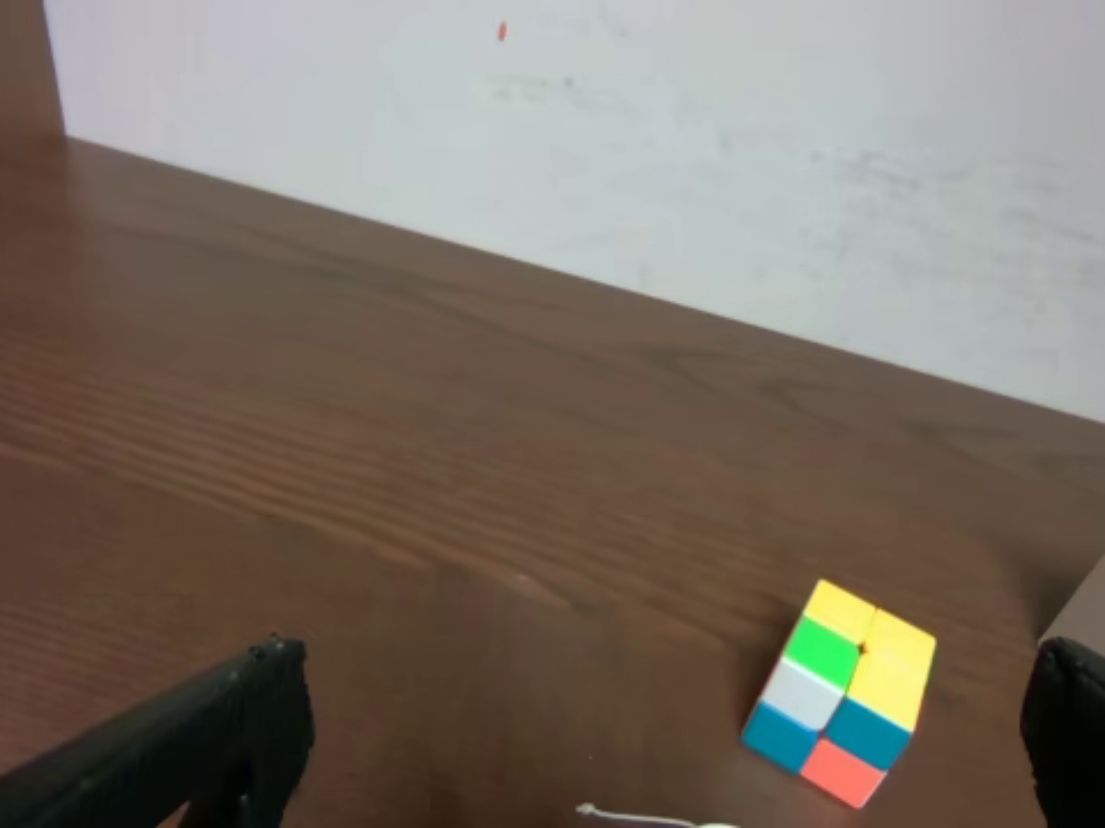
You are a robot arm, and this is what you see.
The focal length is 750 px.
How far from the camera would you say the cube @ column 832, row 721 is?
~26.0 centimetres
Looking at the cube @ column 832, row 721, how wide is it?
~4.9 centimetres
